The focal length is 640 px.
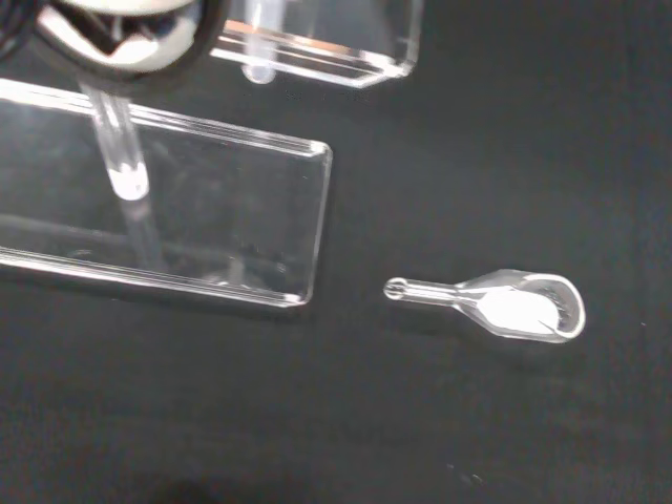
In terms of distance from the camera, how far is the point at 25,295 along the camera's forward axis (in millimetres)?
308

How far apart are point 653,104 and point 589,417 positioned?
0.214 meters

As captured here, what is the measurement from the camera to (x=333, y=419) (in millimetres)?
313

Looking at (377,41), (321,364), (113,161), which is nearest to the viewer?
(377,41)

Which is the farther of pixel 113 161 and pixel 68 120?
pixel 68 120

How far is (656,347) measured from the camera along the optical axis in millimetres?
360

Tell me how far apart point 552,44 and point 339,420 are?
0.923 feet

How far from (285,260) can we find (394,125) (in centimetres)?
10.9

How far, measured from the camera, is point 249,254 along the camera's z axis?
1.096ft

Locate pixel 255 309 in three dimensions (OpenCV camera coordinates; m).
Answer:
(-0.042, 0.029, 0.325)

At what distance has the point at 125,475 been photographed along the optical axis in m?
0.288

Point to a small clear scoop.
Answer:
(504, 307)

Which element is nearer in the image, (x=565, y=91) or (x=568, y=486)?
(x=568, y=486)

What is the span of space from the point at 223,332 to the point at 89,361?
0.062m

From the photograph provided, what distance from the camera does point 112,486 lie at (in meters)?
0.286

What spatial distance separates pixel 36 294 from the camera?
309 mm

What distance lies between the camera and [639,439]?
1.113ft

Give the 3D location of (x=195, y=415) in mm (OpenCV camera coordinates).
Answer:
(-67, 76, 303)
